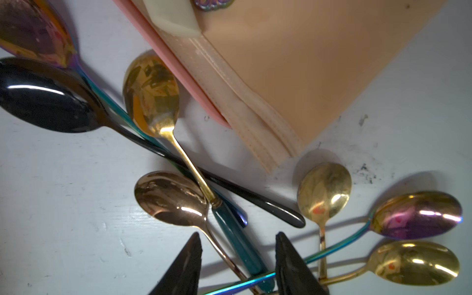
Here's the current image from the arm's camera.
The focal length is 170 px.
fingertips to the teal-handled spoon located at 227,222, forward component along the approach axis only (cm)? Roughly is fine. 2 cm
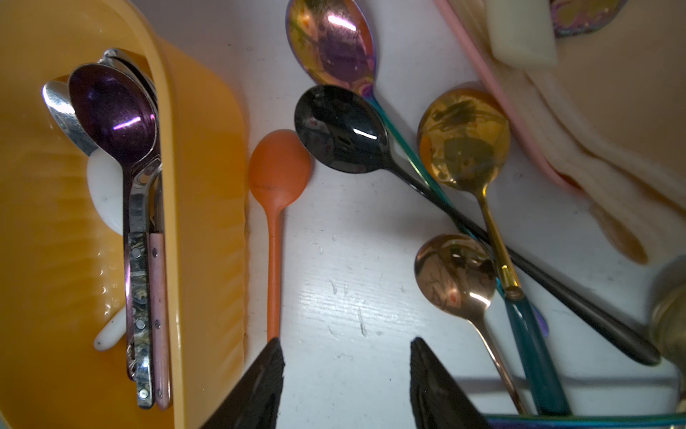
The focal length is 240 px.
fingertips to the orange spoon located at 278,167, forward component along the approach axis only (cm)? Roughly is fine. 7 cm
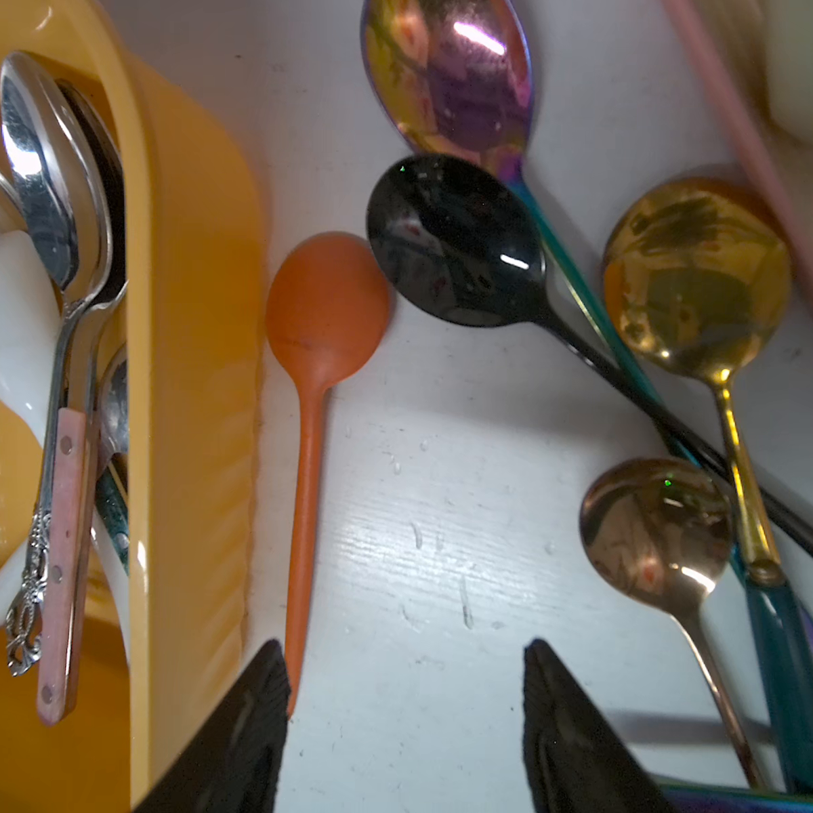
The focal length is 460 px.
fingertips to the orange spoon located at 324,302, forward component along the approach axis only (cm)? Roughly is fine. 7 cm
